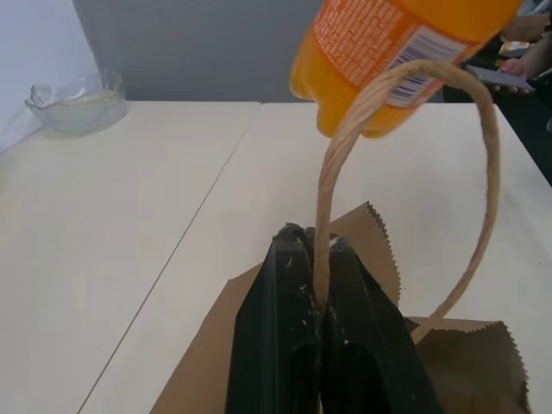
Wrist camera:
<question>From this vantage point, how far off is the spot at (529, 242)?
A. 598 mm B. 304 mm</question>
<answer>B</answer>
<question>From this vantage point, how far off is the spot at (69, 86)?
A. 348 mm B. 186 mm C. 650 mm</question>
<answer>C</answer>
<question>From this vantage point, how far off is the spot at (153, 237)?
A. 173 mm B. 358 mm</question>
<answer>B</answer>
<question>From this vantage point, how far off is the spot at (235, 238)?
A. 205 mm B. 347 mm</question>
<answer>B</answer>
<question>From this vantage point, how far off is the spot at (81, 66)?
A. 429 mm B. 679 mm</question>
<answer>B</answer>
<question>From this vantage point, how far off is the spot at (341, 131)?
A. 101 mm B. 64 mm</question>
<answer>B</answer>
